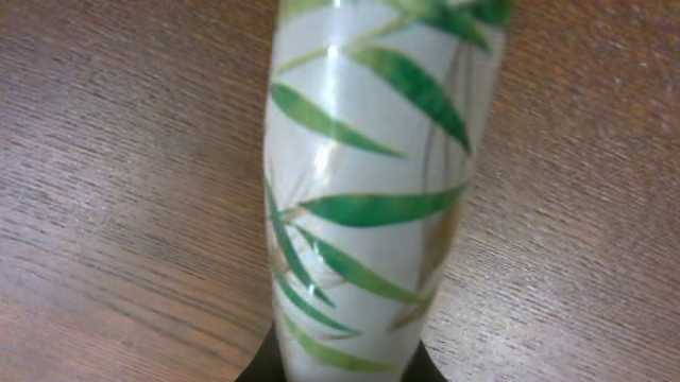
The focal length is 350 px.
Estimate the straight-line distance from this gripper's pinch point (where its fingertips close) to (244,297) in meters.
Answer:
0.048

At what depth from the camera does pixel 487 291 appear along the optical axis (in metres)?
0.114

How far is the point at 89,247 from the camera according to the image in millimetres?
130

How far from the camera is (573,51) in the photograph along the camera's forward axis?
0.282ft

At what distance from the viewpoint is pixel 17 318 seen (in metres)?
0.150

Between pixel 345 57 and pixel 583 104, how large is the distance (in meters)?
0.070

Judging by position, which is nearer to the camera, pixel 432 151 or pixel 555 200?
pixel 432 151

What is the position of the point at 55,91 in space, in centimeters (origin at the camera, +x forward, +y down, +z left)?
(10.9, -3.1, 9.0)

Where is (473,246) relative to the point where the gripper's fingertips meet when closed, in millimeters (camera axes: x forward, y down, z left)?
(14, -17, -43)

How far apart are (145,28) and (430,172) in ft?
0.299

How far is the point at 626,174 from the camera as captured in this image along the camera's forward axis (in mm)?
95

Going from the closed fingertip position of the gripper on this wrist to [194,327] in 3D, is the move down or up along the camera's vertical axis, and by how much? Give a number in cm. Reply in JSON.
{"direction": "down", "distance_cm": 2.0}

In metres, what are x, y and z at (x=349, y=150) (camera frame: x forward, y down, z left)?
(0.062, -0.007, -0.002)

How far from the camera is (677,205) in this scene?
3.78 inches

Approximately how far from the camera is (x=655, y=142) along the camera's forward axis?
3.59 inches

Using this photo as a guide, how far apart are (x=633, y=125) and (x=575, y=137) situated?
0.046 ft

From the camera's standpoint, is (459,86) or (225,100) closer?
(459,86)

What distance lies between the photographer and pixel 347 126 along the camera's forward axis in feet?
0.203

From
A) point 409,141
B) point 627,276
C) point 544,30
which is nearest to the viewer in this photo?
point 409,141

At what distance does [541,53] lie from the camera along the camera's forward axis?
0.286ft

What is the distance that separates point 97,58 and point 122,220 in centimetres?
5.5

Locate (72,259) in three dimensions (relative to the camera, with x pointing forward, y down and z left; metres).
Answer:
(0.134, 0.027, 0.103)

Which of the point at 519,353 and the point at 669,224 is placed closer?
the point at 669,224

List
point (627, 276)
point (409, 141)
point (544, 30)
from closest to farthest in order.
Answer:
1. point (409, 141)
2. point (544, 30)
3. point (627, 276)

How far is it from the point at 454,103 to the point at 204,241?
96 millimetres

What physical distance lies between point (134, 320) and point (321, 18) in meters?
0.141

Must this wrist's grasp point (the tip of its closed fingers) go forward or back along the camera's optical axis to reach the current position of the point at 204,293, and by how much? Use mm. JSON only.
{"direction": "forward", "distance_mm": 36}
